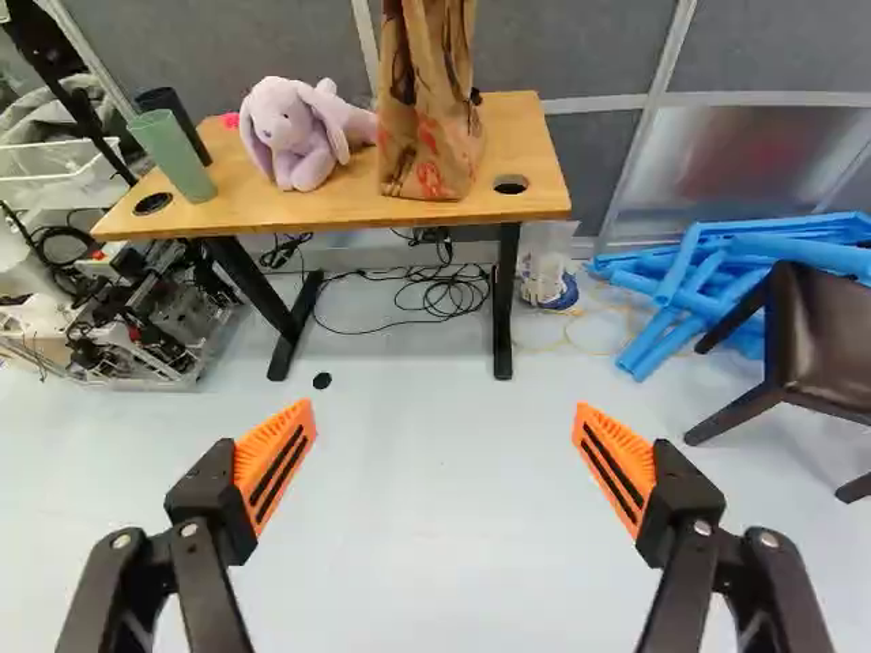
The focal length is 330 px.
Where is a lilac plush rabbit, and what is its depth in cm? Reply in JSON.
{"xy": [297, 132], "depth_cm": 65.2}
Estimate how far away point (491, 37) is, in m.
0.896
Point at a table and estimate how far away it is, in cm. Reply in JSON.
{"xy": [524, 129], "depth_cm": 82.1}
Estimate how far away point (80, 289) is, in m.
0.979
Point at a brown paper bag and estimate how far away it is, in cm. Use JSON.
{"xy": [429, 101], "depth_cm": 51.1}
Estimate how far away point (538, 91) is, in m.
1.001
